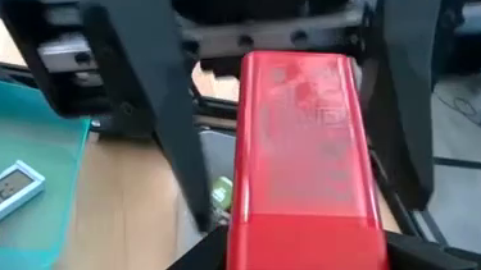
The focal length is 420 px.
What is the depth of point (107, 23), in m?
0.131
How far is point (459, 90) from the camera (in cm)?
336.2
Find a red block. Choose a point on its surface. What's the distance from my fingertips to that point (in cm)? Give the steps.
Where the fingertips would meet: pixel (293, 244), depth ≈ 10.9 cm
Red block: pixel (307, 241), depth ≈ 7.0 cm
Ahead = object depth - fingertip depth = 7.0 - 10.9 = -3.9 cm
Right of the fingertips ≈ -0.1 cm
Down from the fingertips ≈ -0.7 cm
Distance = √(ahead² + right² + down²) = √((-3.9)² + (-0.1)² + (-0.7)²) = 4.0 cm
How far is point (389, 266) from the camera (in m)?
0.076
